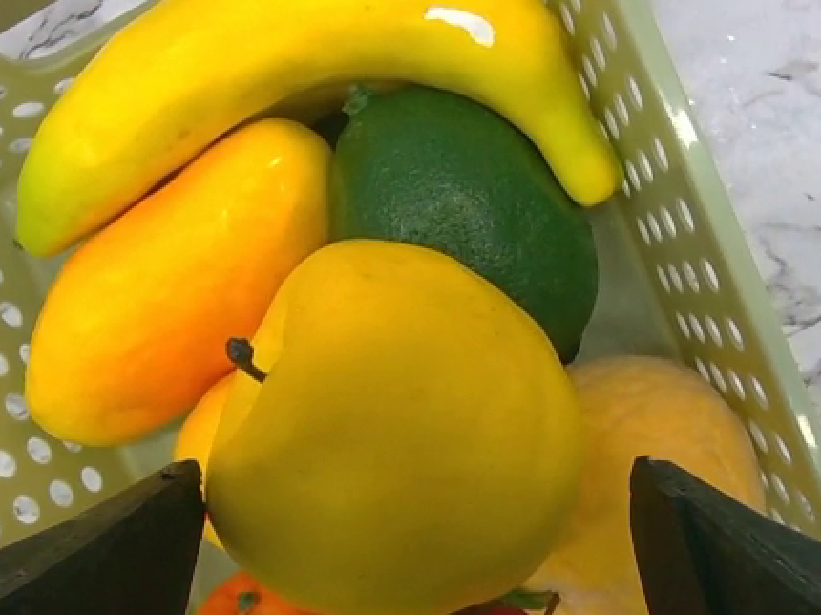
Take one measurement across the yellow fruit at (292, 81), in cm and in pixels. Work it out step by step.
Real size ≈ 12.8 cm
Endpoints: (57, 104), (568, 55)
Size in pixels = √((568 - 57)² + (104 - 55)²) = 513 px
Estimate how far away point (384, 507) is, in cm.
12.8
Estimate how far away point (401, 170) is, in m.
0.178
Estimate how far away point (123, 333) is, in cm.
19.6
